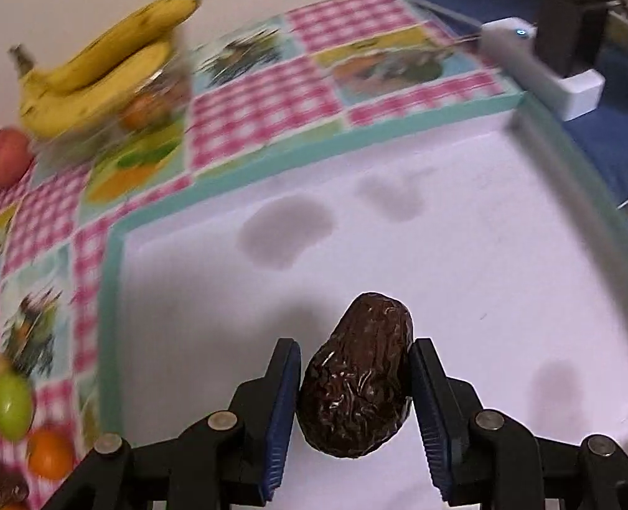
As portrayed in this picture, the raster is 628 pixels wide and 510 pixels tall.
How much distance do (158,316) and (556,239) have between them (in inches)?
9.56

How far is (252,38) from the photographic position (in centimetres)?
38.3

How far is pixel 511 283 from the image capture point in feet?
0.595

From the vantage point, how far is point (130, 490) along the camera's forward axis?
0.197ft

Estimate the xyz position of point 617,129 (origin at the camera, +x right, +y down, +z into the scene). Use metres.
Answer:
(0.230, -0.098, 0.213)

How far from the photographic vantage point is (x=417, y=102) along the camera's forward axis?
0.839 ft

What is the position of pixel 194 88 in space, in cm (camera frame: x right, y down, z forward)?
(-12.9, -17.4, 36.1)

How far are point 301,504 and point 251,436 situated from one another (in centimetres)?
11.4

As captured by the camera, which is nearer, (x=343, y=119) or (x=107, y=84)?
(x=343, y=119)

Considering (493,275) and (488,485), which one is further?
(493,275)

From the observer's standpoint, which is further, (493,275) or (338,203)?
(338,203)

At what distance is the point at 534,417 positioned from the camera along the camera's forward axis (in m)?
0.147

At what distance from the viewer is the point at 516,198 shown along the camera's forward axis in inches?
8.03

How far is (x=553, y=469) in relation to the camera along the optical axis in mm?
59

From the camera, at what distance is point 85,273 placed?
0.866 feet

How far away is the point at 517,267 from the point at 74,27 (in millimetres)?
524

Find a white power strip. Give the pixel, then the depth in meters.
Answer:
(546, 63), 0.226 meters

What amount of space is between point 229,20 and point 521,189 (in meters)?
0.391

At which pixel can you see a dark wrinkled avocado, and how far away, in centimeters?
[357, 384], 10.6 centimeters
